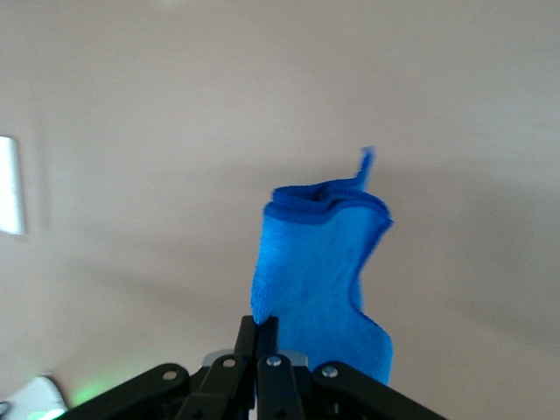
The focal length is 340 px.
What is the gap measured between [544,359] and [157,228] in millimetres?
541

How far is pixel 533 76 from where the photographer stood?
1.007ft

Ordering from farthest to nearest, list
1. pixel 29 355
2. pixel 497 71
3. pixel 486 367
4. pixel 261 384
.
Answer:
pixel 29 355 → pixel 486 367 → pixel 497 71 → pixel 261 384

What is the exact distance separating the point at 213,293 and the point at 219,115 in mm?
271

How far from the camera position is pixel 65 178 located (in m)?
0.678

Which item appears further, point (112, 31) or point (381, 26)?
point (112, 31)

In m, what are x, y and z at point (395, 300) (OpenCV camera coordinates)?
(0.134, 0.106, 0.400)

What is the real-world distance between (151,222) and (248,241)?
0.195 m

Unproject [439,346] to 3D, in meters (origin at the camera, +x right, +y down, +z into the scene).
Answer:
(0.179, 0.154, 0.381)

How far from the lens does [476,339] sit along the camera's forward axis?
36.2 centimetres

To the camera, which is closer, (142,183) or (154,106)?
(154,106)

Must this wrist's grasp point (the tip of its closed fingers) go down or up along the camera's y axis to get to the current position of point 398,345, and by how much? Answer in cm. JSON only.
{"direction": "down", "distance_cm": 10.1}

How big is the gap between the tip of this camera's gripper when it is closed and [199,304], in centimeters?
41.1

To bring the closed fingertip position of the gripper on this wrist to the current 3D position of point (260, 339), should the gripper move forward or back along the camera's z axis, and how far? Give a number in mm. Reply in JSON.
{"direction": "back", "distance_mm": 27}

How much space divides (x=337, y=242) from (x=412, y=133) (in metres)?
0.261

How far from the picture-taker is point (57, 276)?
0.755m

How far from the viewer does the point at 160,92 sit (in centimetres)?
52.6

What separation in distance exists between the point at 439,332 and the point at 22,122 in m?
0.889

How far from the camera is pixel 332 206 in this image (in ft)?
0.497

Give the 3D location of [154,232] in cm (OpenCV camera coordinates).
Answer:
(-21.8, 3.6, 57.5)

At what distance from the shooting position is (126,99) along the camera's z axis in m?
0.556

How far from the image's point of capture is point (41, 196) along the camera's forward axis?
2.432 feet

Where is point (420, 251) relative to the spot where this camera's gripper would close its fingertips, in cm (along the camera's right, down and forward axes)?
(16.5, -1.5, 21.4)

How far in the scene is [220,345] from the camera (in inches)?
20.95

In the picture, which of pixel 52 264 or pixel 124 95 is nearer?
pixel 124 95

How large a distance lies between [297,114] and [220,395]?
37.8cm

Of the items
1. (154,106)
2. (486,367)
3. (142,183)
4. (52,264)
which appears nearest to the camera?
(486,367)
